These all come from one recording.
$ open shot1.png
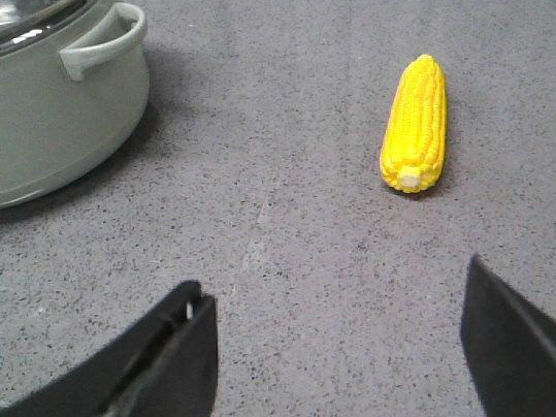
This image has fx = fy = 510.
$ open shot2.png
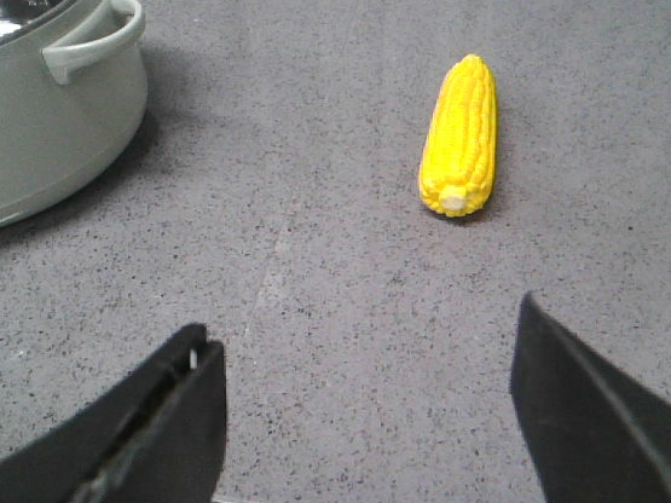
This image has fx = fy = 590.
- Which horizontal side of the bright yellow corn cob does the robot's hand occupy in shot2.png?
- left
